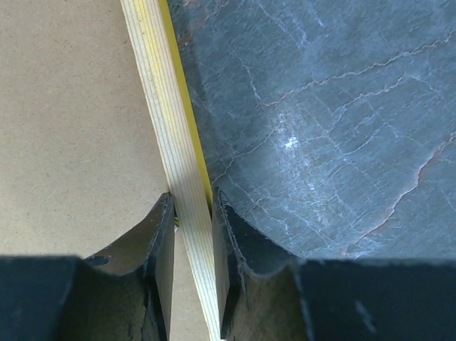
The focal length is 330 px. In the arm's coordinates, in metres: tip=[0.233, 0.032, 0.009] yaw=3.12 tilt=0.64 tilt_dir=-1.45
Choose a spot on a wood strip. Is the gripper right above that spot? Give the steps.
Wood strip: at (142, 0)
Going straight down, the gripper lands at: (194, 198)
Gap right in the image ≈ -0.021 m
Gap up in the image ≈ 0.084 m
Image right, in the arm's axes = (cos(yaw), sin(yaw)) = (cos(3.12), sin(3.12)) = (-1.000, 0.022)
Image up, in the arm's axes = (-sin(yaw), cos(yaw)) = (-0.022, -1.000)
Move = gap right × image right + gap up × image up = -0.021 × (-1.000, 0.022) + 0.084 × (-0.022, -1.000) = (0.019, -0.084) m
New position = tip + move = (0.233, 0.032) + (0.019, -0.084) = (0.252, -0.052) m
Length of the move = √(0.019² + (-0.084)²) = 0.086 m
Lined up (within 0.02 m)? 0.086 ≥ 0.02, so no
